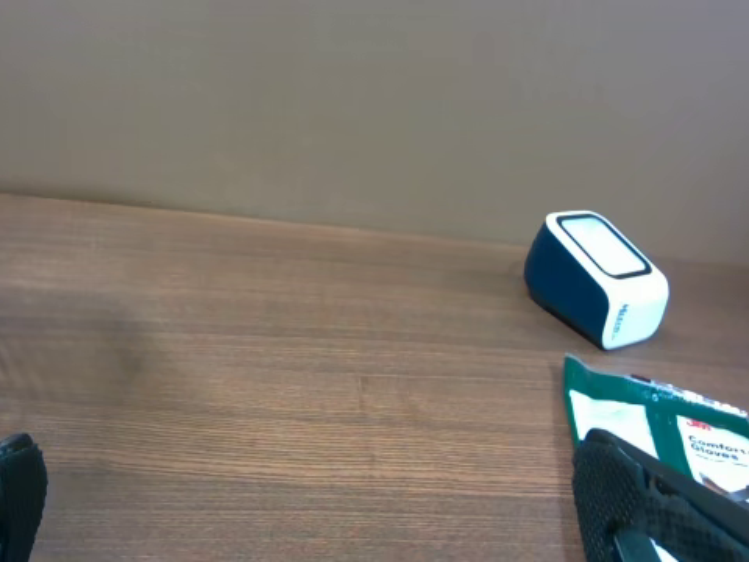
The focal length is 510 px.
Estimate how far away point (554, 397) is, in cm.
39.0
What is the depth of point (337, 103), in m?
0.56
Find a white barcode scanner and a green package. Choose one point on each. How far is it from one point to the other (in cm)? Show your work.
White barcode scanner: pixel (595, 281), depth ≈ 44.8 cm
Green package: pixel (692, 430), depth ≈ 35.7 cm
Offset across the image ≈ 10.8 cm
Depth offset = 44.8 - 35.7 = 9.1 cm
Straight-line distance = √(offset across the image² + depth offset²) = √(10.8² + 9.1²) = 14.1 cm
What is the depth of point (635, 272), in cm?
45.9
